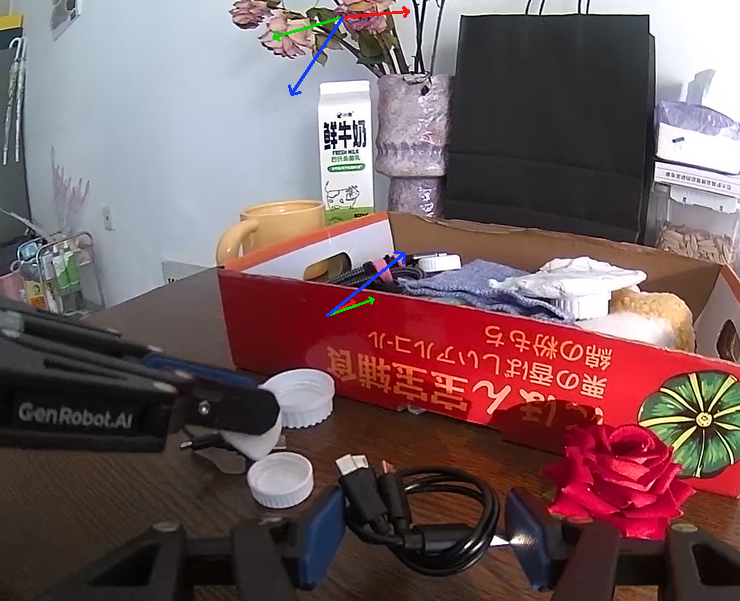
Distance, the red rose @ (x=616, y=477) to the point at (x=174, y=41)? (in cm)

134.7

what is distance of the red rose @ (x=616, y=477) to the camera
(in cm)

14.6

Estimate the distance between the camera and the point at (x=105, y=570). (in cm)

6.4

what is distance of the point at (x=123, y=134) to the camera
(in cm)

132.5

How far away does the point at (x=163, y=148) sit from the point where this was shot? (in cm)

120.4

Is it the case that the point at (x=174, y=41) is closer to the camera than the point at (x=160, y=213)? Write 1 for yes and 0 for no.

1

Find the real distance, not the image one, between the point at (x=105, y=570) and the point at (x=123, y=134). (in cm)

157.8

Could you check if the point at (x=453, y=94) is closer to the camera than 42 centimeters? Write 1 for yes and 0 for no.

0

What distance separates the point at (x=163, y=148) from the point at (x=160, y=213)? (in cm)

19.2

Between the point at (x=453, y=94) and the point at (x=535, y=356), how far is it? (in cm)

48.7

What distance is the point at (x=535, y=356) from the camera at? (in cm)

20.6

